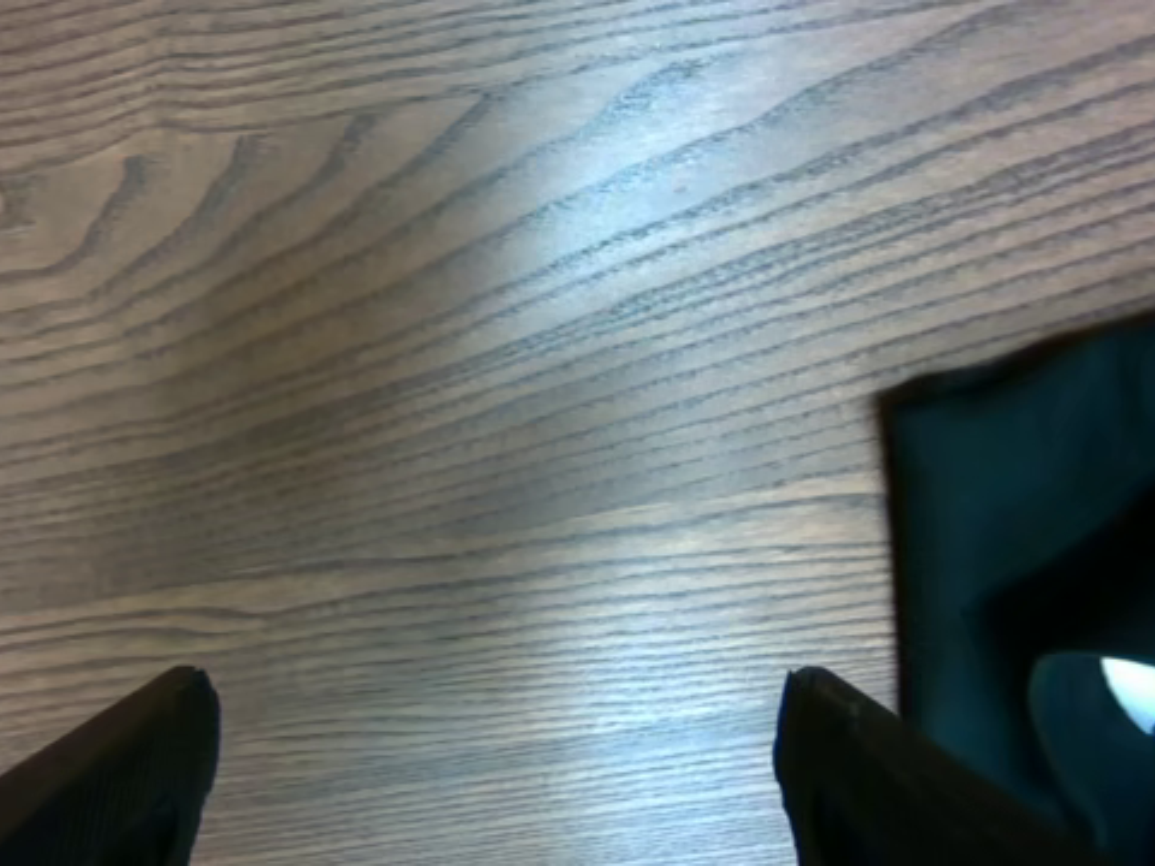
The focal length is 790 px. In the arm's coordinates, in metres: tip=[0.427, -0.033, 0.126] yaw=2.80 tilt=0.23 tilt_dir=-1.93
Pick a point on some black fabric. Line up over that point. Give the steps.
Black fabric: pixel (1079, 453)
Spot straight below the gripper: (494, 450)
Offset right in the picture ≈ 0.168 m
Offset up in the picture ≈ 0.002 m
Picture right, in the arm's axes = (cos(yaw), sin(yaw)) = (cos(2.80), sin(2.80)) = (-0.942, 0.335)
Picture up, in the arm's axes = (-sin(yaw), cos(yaw)) = (-0.335, -0.942)
Move = offset right × picture right + offset up × picture up = 0.168 × (-0.942, 0.335) + 0.002 × (-0.335, -0.942) = (-0.159, 0.054) m
Target = tip + move = (0.427, -0.033) + (-0.159, 0.054) = (0.268, 0.021) m
Distance to move = √((-0.159)² + 0.054²) = 0.168 m
Lined up already (within 0.02 m)? 0.168 ≥ 0.02, so no
